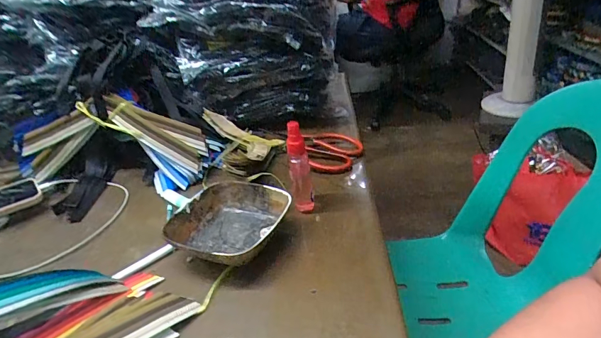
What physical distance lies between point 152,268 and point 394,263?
0.54m

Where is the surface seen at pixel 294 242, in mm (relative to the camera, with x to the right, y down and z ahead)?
(-8, 86, 463)

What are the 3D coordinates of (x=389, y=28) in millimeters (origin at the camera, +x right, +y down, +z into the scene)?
(428, -676, 1903)

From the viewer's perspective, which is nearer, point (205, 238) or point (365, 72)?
point (205, 238)

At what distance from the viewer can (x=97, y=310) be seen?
38.0 centimetres

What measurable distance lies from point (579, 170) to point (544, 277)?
732mm

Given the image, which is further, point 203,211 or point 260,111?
point 260,111

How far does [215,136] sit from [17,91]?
44.6 cm

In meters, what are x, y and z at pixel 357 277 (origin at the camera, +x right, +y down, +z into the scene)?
(0.059, 0.112, 0.409)

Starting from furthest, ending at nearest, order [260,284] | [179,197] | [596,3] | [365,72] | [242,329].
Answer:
1. [365,72]
2. [596,3]
3. [179,197]
4. [260,284]
5. [242,329]

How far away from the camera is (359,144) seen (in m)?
0.64

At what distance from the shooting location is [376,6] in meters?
2.00

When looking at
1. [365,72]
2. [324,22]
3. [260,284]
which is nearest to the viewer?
[260,284]

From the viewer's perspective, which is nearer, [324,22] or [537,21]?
[324,22]

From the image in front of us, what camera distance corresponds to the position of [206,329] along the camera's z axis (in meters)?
0.37

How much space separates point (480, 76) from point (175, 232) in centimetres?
198.5

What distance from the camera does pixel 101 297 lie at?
0.39 meters

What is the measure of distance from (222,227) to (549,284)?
62.6cm

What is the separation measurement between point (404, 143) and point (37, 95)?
1.77 meters

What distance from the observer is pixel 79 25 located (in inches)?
27.52

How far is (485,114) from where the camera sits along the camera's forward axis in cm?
172.7

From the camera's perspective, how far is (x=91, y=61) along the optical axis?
612 mm

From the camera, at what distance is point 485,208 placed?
80.0 cm
